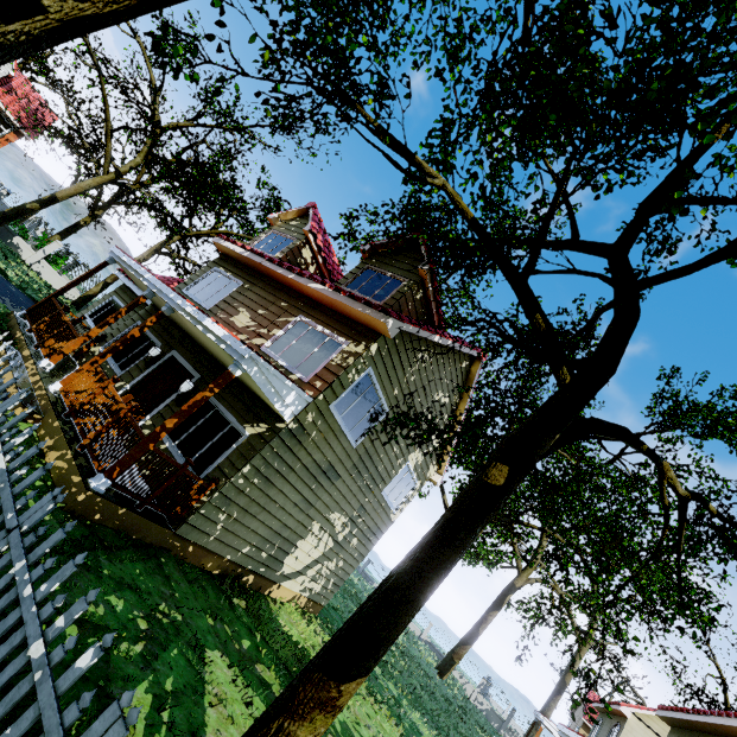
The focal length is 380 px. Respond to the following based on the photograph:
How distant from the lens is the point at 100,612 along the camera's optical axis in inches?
172

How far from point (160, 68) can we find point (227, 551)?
829 centimetres

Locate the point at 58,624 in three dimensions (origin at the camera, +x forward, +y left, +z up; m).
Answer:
(2.63, 2.12, -1.75)

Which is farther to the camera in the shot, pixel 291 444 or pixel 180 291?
pixel 180 291

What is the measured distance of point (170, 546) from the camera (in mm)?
7079

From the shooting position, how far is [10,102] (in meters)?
28.5

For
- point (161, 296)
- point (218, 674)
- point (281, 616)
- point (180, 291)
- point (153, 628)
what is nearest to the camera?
point (153, 628)

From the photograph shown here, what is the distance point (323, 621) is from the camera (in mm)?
12918

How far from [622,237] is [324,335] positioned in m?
6.29

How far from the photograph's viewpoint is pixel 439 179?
6276 mm

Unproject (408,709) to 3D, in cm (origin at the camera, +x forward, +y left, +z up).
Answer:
(1288, -137, -1146)

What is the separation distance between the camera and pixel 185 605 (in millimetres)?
6032

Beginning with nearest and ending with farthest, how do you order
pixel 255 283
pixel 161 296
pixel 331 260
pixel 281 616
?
1. pixel 161 296
2. pixel 281 616
3. pixel 255 283
4. pixel 331 260

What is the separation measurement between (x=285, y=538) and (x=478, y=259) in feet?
26.1

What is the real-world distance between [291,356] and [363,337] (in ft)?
6.05

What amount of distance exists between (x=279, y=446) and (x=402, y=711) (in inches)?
409

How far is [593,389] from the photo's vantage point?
446cm

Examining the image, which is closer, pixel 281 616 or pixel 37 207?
pixel 281 616

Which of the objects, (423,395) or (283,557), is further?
(423,395)

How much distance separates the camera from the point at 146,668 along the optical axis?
4.26 metres

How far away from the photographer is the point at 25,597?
2.81m

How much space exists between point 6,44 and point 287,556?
10.3m

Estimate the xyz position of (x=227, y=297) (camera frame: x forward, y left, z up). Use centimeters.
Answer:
(1163, 432, 219)
